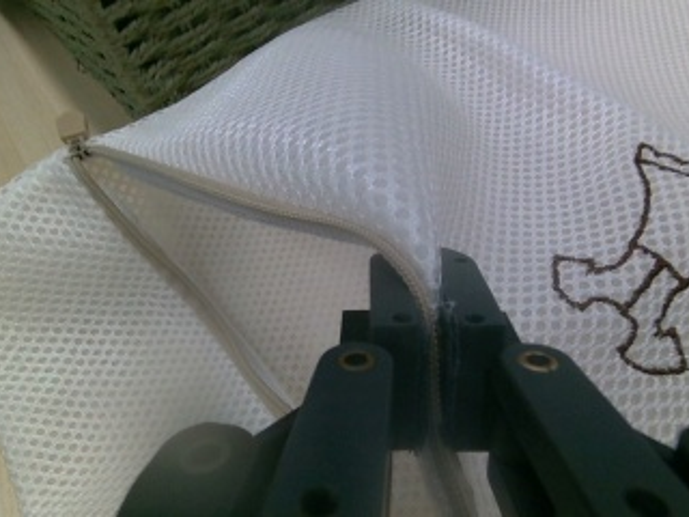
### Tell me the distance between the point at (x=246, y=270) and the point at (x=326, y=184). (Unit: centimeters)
~4.9cm.

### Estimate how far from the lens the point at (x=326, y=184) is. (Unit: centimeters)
~10.8cm.

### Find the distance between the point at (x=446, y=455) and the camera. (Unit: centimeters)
~8.6cm.

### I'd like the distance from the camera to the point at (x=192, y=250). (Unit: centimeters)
~14.8cm.

